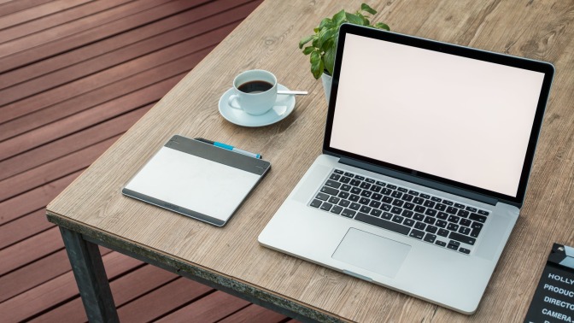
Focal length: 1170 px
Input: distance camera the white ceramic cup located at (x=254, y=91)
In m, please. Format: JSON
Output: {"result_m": 2.10}
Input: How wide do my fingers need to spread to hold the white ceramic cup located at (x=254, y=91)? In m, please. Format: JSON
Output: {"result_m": 0.08}
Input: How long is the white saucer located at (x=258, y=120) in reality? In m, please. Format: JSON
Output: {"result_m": 0.13}
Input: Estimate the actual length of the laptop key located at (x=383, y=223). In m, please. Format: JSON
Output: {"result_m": 0.09}
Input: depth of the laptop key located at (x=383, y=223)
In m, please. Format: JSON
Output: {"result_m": 1.85}
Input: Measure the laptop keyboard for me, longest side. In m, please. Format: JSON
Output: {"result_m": 0.26}
